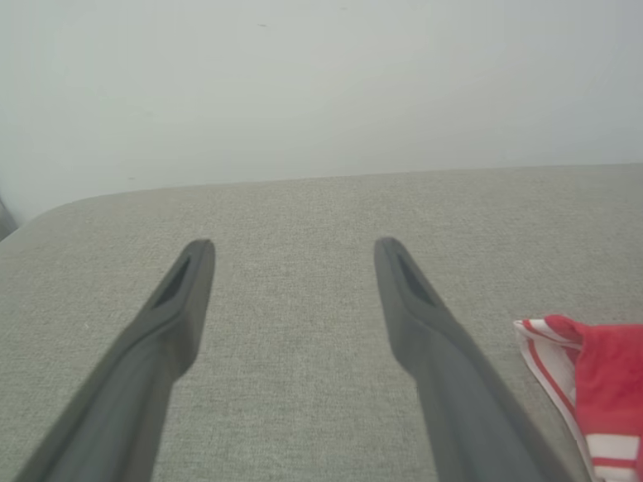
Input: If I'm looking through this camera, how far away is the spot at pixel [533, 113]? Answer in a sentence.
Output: The distance from the camera to the spot at pixel [533, 113] comes out to 25.1 inches.
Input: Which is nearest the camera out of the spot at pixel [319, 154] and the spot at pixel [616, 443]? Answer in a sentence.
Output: For the spot at pixel [319, 154] versus the spot at pixel [616, 443], closer to the camera is the spot at pixel [616, 443].
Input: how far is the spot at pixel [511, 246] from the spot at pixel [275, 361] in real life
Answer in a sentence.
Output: Between the spot at pixel [275, 361] and the spot at pixel [511, 246], the distance is 8.2 inches.
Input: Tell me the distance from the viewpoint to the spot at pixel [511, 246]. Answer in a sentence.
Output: As far as I can tell, the spot at pixel [511, 246] is 12.8 inches from the camera.
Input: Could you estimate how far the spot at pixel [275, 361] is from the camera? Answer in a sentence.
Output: The distance between the lens and the spot at pixel [275, 361] is 9.9 inches.
